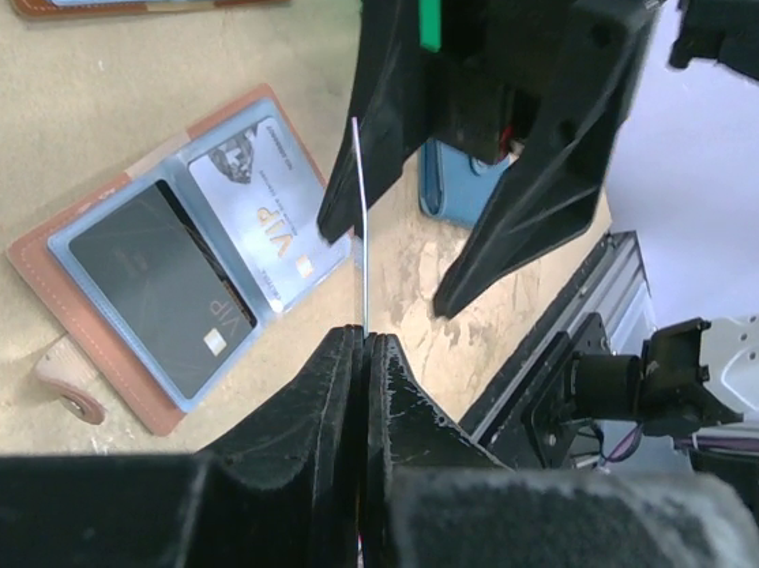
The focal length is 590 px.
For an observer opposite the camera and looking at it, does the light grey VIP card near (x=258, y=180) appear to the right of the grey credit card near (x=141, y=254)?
no
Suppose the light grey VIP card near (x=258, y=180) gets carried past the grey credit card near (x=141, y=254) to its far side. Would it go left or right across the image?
left
